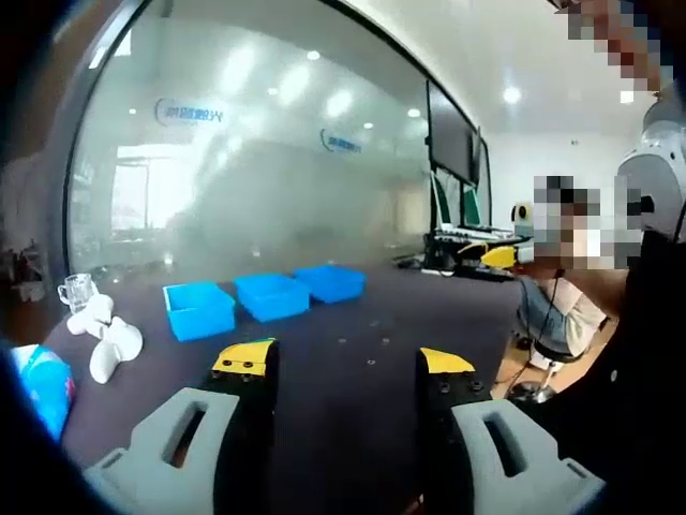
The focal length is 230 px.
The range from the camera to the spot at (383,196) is 115.2 cm.
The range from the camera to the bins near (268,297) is 37.5 cm.
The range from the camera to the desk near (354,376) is 23.8 cm.
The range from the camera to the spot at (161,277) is 48.4 cm.
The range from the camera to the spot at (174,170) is 47.9 cm.
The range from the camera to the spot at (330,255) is 93.8 cm.
